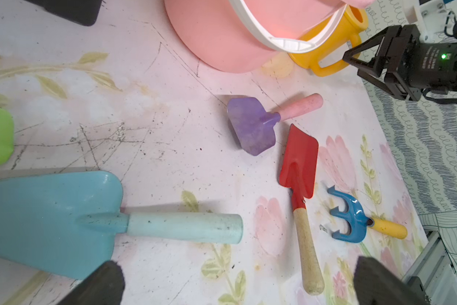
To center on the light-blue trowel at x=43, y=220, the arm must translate left.
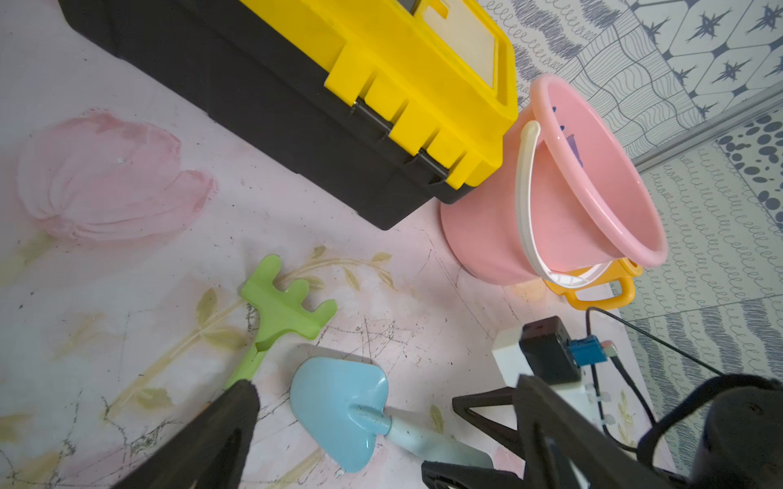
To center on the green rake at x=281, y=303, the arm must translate left.
